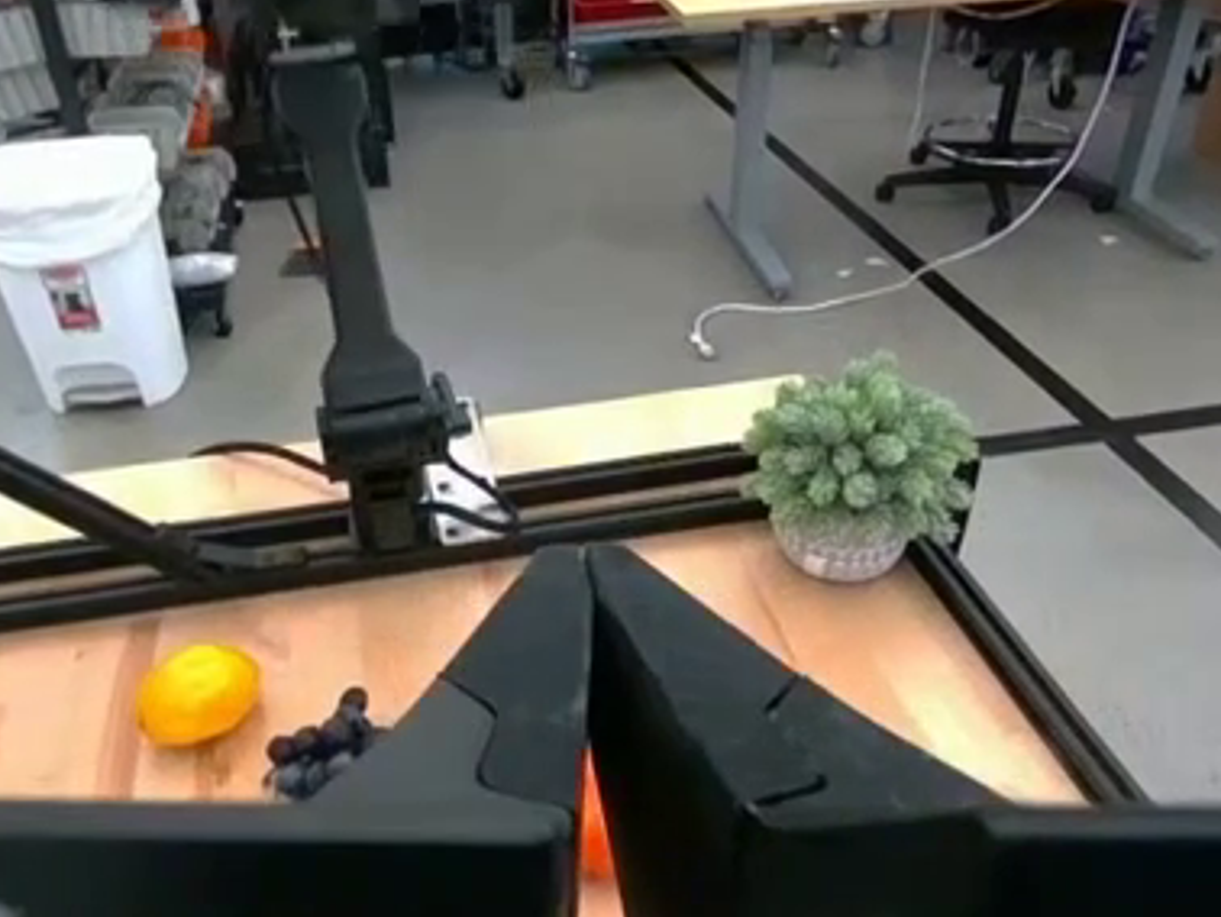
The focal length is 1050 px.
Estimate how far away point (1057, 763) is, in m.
0.59
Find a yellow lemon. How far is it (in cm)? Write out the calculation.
Location: (195, 702)
Opposite edges: (139, 723), (258, 664)
Apparent span = sqrt((258 - 139)**2 + (723 - 664)**2) = 133 px
Physical span ~ 7.7 cm
Depth = focal length * physical span / apparent span = 1050 * 7.7 / 133 = 60.8 cm
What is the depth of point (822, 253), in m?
2.98
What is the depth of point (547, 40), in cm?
457.7
